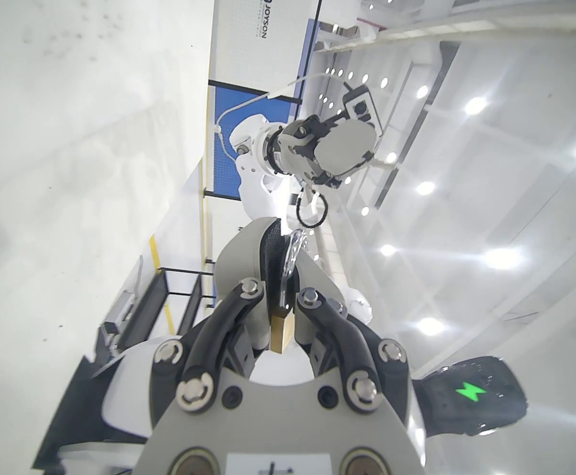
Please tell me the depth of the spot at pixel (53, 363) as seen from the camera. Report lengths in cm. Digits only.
20.1
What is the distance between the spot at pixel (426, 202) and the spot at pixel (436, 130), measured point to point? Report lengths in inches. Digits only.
94.0
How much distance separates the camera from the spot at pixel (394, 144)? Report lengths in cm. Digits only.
874.0
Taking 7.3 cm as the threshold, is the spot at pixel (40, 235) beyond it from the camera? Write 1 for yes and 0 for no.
1
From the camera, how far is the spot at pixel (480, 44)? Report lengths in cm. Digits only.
604.8
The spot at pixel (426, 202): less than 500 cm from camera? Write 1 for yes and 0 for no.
0
